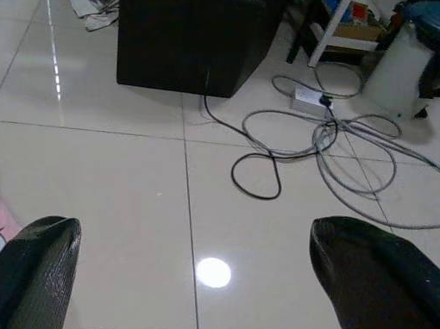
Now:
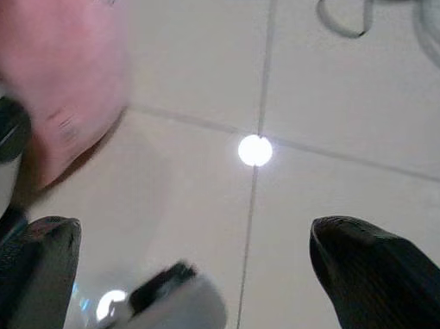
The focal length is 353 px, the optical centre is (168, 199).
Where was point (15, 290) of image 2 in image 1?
on the gripper
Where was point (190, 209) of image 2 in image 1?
out of view
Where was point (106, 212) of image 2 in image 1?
out of view
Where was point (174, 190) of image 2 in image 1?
out of view
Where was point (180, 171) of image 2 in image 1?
out of view
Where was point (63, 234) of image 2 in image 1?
on the gripper
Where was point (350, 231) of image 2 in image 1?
on the gripper
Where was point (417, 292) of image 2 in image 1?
on the gripper
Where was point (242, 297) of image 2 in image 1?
out of view
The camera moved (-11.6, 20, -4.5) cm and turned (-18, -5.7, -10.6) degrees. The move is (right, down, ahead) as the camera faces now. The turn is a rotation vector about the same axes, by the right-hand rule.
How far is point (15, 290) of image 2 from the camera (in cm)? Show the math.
In image 1: it moves with the camera, so can't triangulate
Depth ~ 6.2 cm
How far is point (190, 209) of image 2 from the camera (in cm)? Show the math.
In image 1: out of view, so can't triangulate
Depth ~ 68.3 cm
